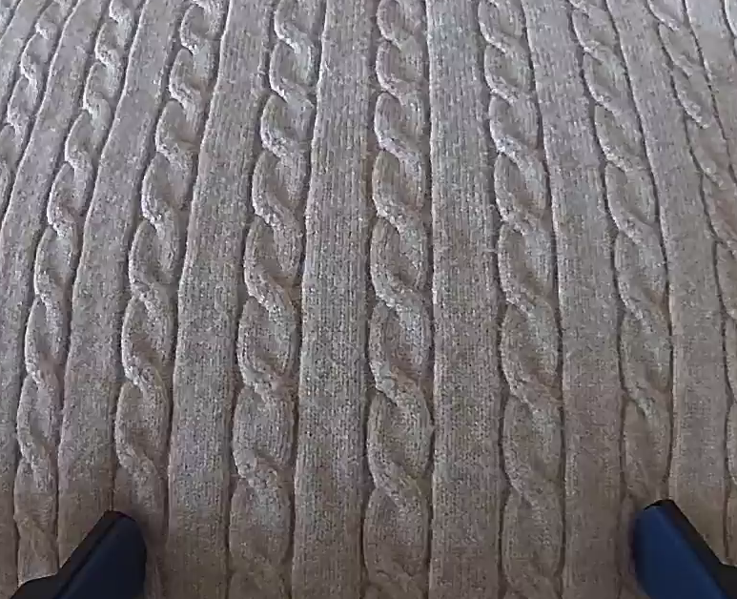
Q1. i need the depth for the surface at (569,475)
(a) 15 cm
(b) 11 cm
A1. b

Q2. i need the depth for the surface at (608,589)
(a) 10 cm
(b) 16 cm
(c) 26 cm
A2. a

Q3. i need the depth for the surface at (97,191)
(a) 5 cm
(b) 13 cm
(c) 8 cm
A3. b

Q4. i need the depth for the surface at (575,437)
(a) 44 cm
(b) 6 cm
(c) 11 cm
(d) 22 cm
A4. c

Q5. i need the depth for the surface at (540,566)
(a) 6 cm
(b) 4 cm
(c) 10 cm
A5. c

